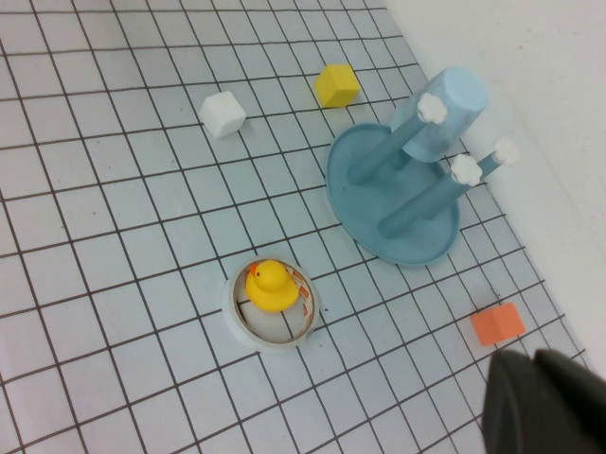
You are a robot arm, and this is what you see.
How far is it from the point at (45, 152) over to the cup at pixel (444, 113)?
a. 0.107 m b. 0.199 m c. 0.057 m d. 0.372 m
d. 0.372 m
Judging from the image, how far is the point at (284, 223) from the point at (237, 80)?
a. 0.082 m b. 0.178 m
b. 0.178 m
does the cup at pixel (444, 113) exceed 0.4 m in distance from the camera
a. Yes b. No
a. Yes
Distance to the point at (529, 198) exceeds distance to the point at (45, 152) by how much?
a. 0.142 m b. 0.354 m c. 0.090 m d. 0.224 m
d. 0.224 m
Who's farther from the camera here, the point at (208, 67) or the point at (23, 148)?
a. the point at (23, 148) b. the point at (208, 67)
b. the point at (208, 67)
